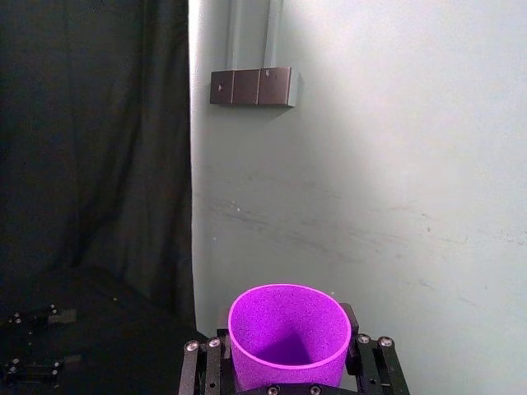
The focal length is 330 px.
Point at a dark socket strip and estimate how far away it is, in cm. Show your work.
Pixel: (252, 86)
Opposite edges: (254, 69), (254, 105)
Span in pixels = 105 − 69 = 36 px
Real span ≈ 9.1 cm
Distance from the camera = focal length × real span / span in pixels = 330 × 9.1 / 36 = 83.4 cm
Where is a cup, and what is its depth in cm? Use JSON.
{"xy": [286, 328], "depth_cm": 16.2}
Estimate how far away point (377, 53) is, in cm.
67.2
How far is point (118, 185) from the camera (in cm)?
91.4
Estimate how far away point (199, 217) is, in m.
1.052
